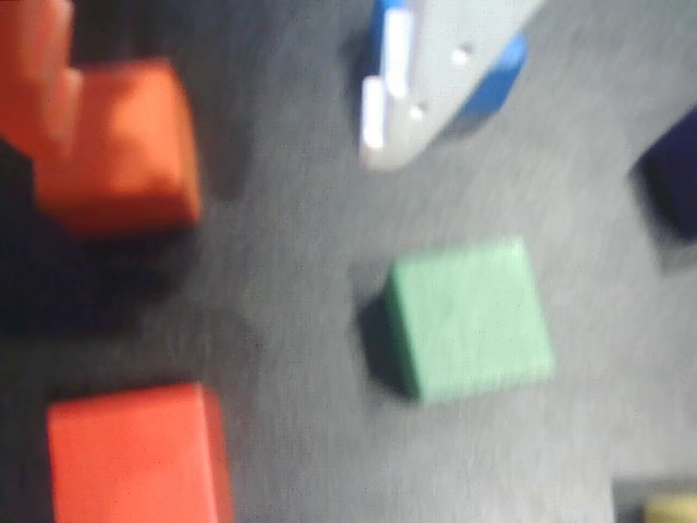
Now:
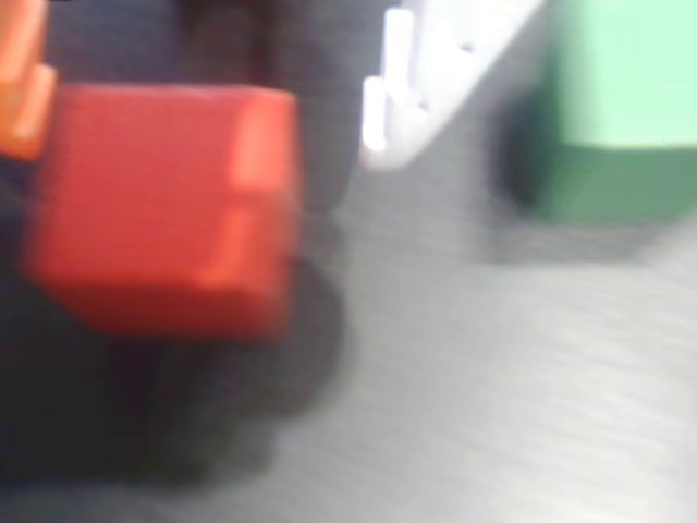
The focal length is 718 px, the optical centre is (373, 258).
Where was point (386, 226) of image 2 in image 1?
[311, 233]
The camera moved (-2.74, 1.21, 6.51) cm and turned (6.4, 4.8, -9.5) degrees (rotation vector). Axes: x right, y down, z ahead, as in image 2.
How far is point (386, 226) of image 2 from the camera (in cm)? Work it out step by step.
Same point in image 1: (311, 233)
Lens distortion: small
With the camera's turn undone = (311, 233) rotated by (-6.4, -4.8, 9.5) degrees = (248, 298)
Shift in x = 248 - 386 = -138 px
Pixels from centre = 248 - 373 = -125 px
Depth = (focal length * move right - pixels from centre * move ahead) / shift = (718 * (-2.74) - (-125) * 6.51) / (-138) = (-1967.32 - (-813.75)) / (-138) = -1153.57 / (-138) = 8.4 cm
